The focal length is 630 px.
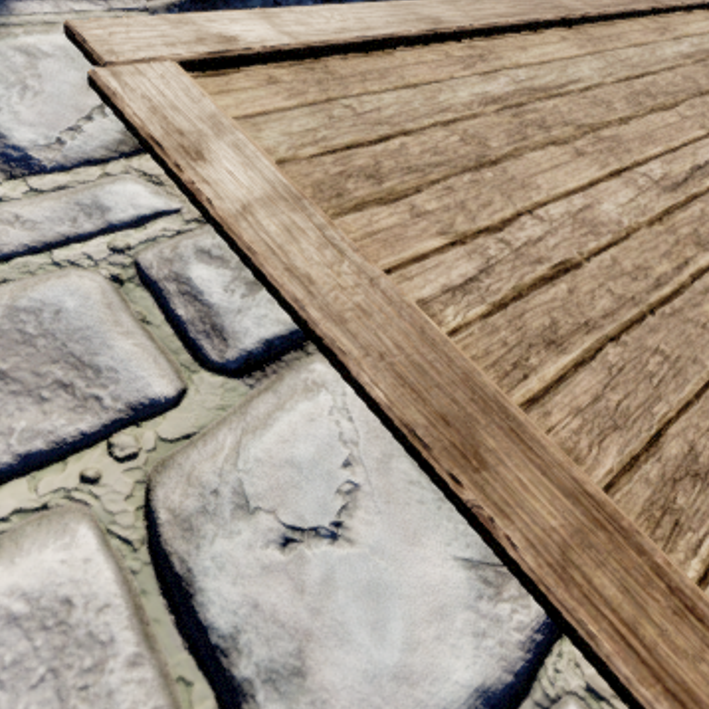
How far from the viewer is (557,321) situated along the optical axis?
1357 millimetres

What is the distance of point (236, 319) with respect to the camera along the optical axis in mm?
1092

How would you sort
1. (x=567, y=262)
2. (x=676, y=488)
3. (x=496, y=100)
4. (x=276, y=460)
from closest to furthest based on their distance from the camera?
1. (x=276, y=460)
2. (x=676, y=488)
3. (x=567, y=262)
4. (x=496, y=100)

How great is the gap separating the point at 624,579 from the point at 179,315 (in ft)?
2.61

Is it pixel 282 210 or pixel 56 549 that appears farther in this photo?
pixel 282 210

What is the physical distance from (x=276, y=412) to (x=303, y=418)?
0.04m

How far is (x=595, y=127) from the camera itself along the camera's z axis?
208 cm

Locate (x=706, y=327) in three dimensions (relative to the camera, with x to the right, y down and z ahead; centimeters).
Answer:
(81, -7, 151)

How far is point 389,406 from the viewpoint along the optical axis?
1034mm

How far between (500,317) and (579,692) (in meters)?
0.67

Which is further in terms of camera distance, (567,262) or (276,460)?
(567,262)

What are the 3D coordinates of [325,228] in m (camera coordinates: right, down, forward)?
(-0.06, -0.26, 1.26)

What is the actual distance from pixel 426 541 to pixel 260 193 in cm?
74

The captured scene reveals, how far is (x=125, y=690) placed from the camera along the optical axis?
723 millimetres

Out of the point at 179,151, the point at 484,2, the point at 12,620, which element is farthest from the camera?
the point at 484,2

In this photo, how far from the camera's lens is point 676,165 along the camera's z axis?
6.70 feet

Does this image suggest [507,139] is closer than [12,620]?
No

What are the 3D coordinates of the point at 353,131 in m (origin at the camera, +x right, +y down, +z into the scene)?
(0.00, -0.58, 1.60)

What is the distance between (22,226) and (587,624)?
1.08 meters

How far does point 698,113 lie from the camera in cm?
240

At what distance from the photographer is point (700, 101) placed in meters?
2.50

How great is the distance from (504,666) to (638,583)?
0.83ft

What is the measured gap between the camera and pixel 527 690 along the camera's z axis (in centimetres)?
86
